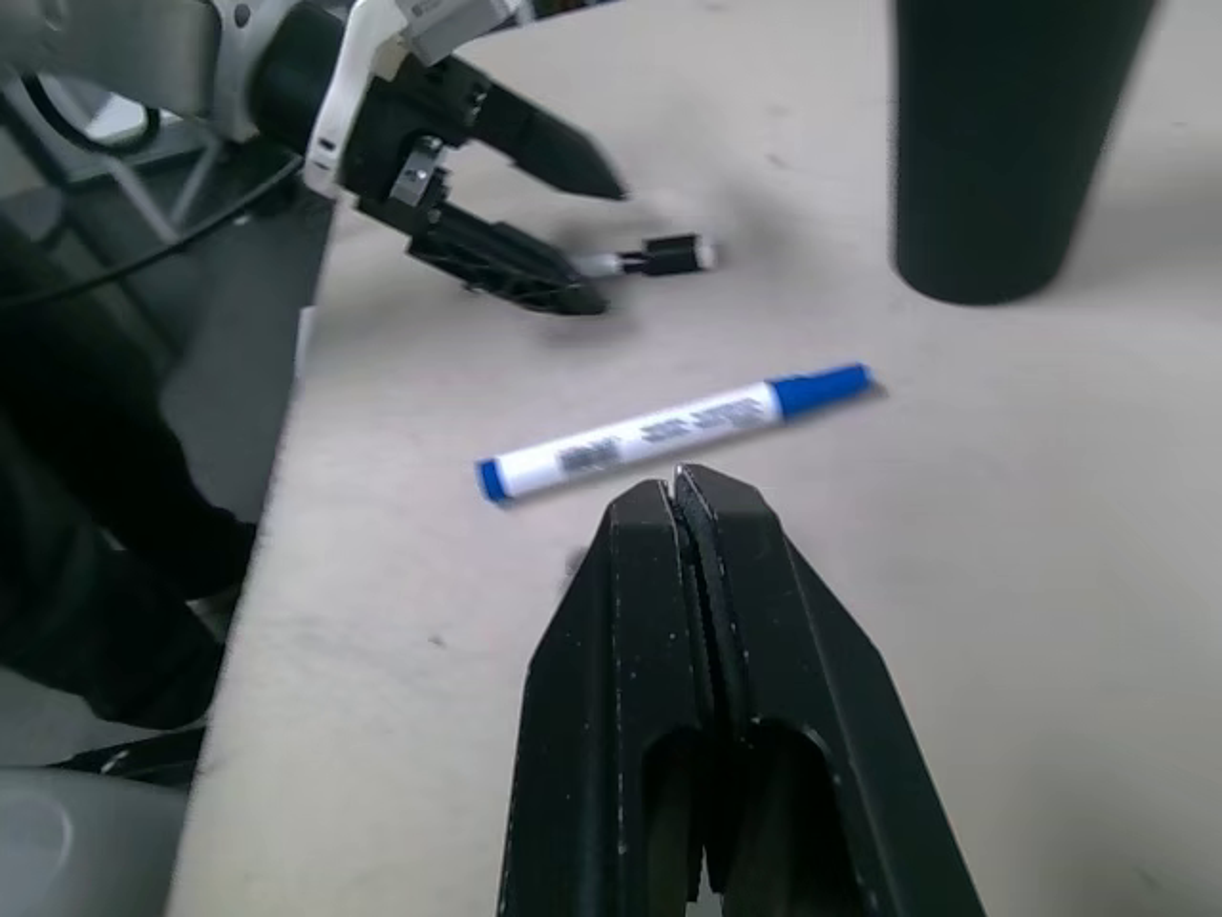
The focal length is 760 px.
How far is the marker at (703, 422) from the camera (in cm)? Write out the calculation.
Actual size ≈ 12.5 cm
Endpoints: (480, 484), (870, 376)
Apparent size = √((870 - 480)² + (484 - 376)²) = 405 px
Depth = focal length · actual size / apparent size = 760 · 12.5 / 405 = 23.5 cm
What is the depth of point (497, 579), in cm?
21.5
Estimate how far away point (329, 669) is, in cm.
20.5
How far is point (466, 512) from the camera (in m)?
0.24
